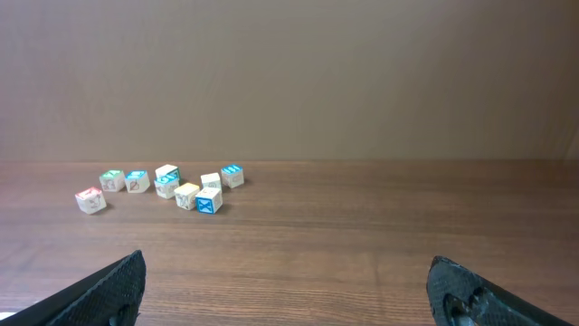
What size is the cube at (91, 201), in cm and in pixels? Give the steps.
Physical size ~ 4.0 cm
Endpoints: (86, 189), (95, 211)
Size in pixels = sqrt((95 - 86)**2 + (211 - 189)**2) = 24 px
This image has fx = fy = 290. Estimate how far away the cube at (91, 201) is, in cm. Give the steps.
Depth = focal length * physical size / size in pixels = 290 * 4.0 / 24 = 48.3 cm
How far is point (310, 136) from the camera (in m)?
0.62
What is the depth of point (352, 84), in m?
0.57
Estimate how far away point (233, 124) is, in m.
0.62
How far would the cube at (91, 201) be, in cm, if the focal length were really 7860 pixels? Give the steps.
Depth = focal length * physical size / size in pixels = 7860 * 4.0 / 24 = 1310.0 cm
